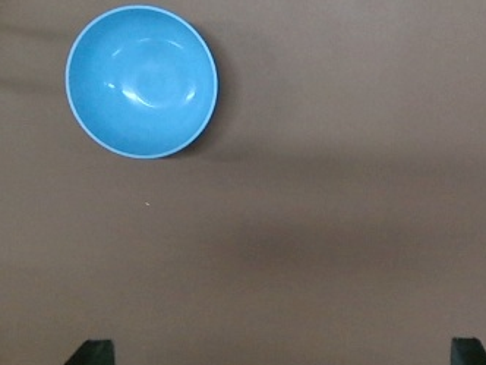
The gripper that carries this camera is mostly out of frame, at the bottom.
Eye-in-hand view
(1) How much should the hand move in the plane normal to the approach direction to point right at the blue bowl located at column 142, row 81?
Solution: left by 0.159 m, up by 0.080 m
